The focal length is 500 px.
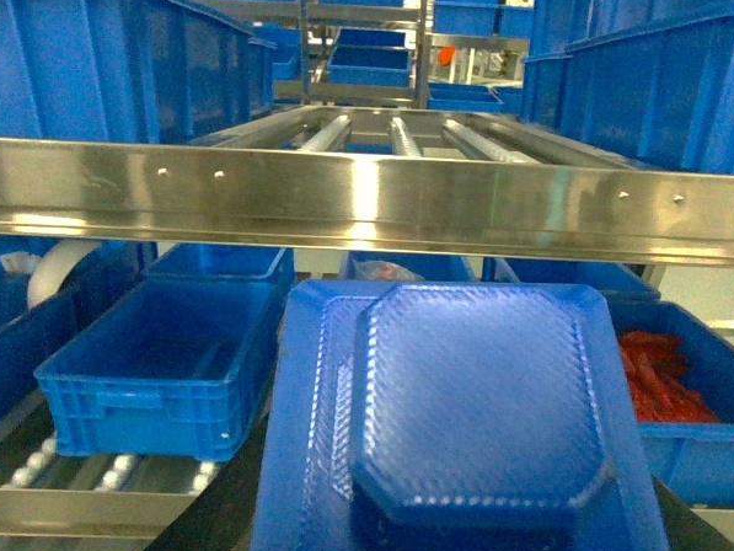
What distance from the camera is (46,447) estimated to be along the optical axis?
88.1 cm

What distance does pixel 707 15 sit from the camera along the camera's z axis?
460 mm

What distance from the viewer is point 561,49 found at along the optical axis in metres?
1.054

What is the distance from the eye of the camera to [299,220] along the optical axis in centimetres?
52.2

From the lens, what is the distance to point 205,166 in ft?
1.630

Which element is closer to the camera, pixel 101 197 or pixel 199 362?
pixel 101 197

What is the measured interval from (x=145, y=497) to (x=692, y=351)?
1102 millimetres

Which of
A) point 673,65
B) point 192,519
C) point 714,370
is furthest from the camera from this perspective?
point 714,370

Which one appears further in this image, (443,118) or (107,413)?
(443,118)

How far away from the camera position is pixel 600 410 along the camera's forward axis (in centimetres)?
6.3

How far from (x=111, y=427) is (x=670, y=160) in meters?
0.901

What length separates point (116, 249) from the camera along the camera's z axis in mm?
1334

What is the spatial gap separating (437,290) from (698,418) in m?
1.068

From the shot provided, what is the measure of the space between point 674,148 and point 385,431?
23.74 inches

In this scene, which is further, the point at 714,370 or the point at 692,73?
the point at 714,370

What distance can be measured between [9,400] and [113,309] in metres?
0.242

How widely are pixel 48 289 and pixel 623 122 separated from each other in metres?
1.144

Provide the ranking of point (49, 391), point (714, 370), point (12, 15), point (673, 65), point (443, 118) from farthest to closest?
point (443, 118) > point (714, 370) > point (49, 391) > point (673, 65) > point (12, 15)

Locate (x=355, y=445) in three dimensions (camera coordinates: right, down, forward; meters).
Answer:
(-0.001, 0.023, 0.065)

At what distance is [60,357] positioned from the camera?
33.42 inches

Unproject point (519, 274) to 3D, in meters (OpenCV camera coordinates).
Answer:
(0.475, -0.001, 1.536)

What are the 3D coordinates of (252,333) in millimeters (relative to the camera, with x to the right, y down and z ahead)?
(-217, 112, 954)

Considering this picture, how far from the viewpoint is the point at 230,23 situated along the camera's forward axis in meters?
0.741
